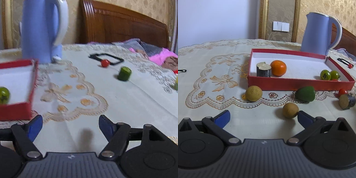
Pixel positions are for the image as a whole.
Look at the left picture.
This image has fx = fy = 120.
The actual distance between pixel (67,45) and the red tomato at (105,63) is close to 0.318 m.
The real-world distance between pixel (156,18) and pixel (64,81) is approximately 2.113 m.
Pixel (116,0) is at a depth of 1.099 m.
